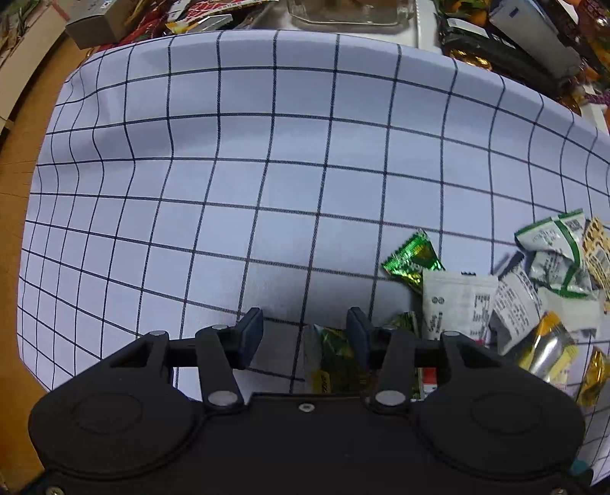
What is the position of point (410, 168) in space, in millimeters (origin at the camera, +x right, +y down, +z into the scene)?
(70, -55, 181)

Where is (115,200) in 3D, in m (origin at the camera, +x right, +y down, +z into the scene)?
(-0.169, -0.042, 0.205)

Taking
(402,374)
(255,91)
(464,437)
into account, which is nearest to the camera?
(464,437)

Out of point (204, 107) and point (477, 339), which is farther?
point (204, 107)

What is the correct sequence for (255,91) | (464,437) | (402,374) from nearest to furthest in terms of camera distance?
(464,437) < (402,374) < (255,91)

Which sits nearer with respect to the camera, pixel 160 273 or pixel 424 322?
pixel 424 322

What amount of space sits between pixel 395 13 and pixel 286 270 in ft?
0.831

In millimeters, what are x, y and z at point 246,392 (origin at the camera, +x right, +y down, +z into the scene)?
(-40, 95, 167)

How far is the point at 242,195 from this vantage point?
191mm

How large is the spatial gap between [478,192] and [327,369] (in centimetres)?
15.7

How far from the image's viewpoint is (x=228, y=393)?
0.062m

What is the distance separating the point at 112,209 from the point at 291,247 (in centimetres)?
16.5

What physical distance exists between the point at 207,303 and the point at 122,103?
0.176 metres

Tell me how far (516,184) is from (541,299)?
0.289ft

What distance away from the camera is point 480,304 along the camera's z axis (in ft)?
0.450

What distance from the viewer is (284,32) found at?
150 millimetres

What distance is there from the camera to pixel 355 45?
0.148m

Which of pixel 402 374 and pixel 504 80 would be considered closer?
pixel 402 374

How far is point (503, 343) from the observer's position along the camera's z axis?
0.138 metres

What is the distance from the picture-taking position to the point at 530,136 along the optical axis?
16.4 centimetres

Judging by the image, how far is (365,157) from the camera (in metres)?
0.186

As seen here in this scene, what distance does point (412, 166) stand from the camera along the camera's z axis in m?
0.181

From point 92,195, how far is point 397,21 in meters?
0.334
